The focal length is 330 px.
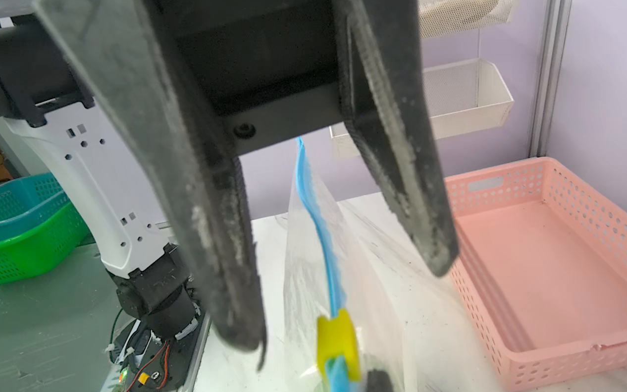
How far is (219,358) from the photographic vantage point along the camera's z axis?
19.44 inches

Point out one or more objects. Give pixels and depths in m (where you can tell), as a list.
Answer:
- pink perforated plastic basket (561, 282): 0.441 m
- blue zip strip (330, 250)

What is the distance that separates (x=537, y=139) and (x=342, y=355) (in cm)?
84.2

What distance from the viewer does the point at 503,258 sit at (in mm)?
504

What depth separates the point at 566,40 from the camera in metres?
0.604

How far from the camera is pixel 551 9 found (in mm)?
598

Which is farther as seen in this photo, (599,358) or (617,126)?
(617,126)

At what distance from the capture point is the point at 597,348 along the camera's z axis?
30.1 cm

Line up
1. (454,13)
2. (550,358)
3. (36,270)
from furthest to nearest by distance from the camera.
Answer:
1. (36,270)
2. (454,13)
3. (550,358)

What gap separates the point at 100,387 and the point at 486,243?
61.9 centimetres

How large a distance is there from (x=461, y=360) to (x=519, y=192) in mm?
347

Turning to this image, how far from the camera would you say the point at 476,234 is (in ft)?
1.845

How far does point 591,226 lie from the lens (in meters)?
0.468

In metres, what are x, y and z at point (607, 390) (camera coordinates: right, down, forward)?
(0.327, 0.202, 0.322)

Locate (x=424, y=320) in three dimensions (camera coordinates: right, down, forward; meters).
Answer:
(0.161, 0.166, 0.456)

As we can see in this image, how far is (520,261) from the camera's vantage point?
1.614 ft

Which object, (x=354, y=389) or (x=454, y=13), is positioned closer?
(x=354, y=389)

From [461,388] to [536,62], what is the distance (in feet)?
2.077
